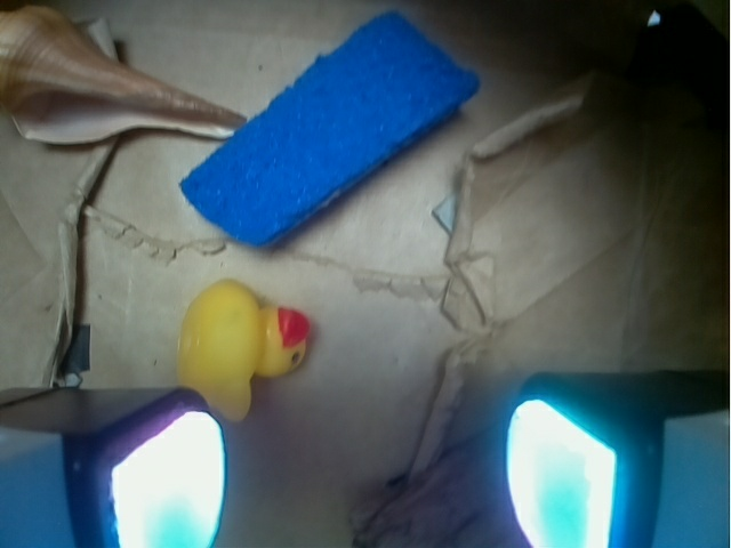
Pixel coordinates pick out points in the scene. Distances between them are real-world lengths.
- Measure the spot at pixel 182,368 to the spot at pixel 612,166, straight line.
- 12.7 centimeters
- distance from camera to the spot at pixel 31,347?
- 10.2 centimeters
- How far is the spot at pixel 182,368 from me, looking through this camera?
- 9.0 centimeters
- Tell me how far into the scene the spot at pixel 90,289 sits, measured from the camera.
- 10.3 centimeters
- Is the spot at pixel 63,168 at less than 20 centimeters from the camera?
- yes
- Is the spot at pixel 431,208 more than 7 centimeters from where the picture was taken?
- yes
